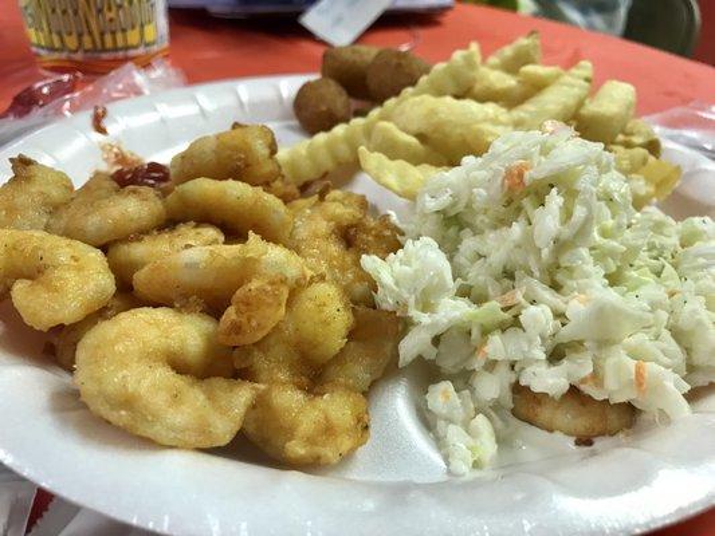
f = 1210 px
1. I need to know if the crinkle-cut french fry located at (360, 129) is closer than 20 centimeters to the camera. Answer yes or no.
No
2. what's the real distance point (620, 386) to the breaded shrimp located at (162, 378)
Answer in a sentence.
The direct distance between point (620, 386) and the breaded shrimp located at (162, 378) works out to 13.0 centimeters.
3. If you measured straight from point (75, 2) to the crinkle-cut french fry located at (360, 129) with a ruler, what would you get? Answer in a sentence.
The segment joining point (75, 2) and the crinkle-cut french fry located at (360, 129) has a length of 15.5 centimeters.
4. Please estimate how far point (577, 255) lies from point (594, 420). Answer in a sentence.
Between point (577, 255) and point (594, 420), the distance is 5.2 centimeters.
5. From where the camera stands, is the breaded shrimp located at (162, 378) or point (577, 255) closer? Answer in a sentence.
Looking at the breaded shrimp located at (162, 378) and point (577, 255), the camera sits closer to the breaded shrimp located at (162, 378).
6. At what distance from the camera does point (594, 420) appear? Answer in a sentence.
The range from the camera to point (594, 420) is 34.8 centimeters.
